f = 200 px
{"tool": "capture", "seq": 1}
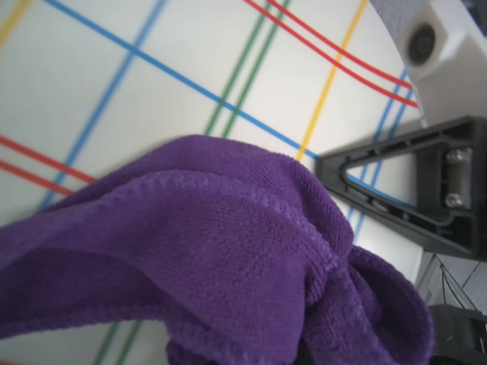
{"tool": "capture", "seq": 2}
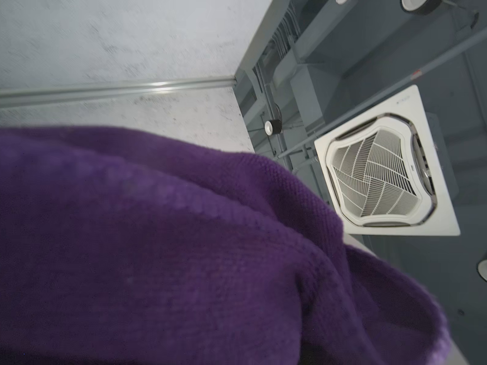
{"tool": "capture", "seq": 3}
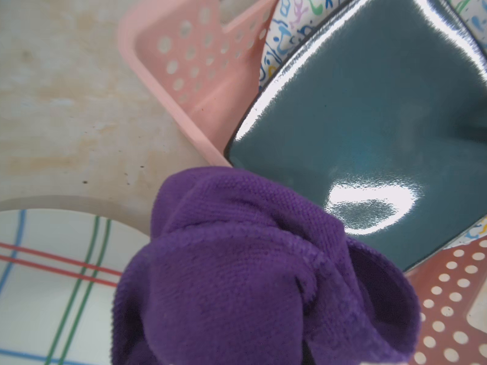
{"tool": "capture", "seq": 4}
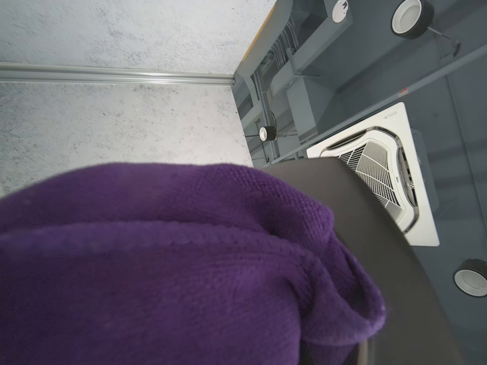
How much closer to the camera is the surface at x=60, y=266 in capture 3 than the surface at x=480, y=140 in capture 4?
110.2 centimetres
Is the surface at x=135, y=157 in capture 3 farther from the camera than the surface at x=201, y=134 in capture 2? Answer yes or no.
No
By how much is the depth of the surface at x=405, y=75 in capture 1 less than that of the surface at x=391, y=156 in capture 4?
108.4 centimetres
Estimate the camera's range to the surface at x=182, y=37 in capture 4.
61.5 centimetres
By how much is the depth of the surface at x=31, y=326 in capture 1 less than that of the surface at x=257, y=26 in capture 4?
57.0 centimetres
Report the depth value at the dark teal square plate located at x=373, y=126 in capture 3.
13.5 centimetres
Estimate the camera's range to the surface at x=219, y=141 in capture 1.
8.1 centimetres
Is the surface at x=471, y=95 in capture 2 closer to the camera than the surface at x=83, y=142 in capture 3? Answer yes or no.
No
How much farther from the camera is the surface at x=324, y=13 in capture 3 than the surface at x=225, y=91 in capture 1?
3.7 centimetres
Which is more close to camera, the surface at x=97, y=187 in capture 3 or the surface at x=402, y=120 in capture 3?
The surface at x=402, y=120 in capture 3
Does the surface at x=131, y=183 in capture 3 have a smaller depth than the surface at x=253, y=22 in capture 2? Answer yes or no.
Yes
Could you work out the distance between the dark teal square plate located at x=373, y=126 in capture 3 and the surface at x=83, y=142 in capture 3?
21.3 centimetres
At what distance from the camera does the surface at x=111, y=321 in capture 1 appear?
7.0 centimetres
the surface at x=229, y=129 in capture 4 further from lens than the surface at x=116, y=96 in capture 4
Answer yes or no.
Yes
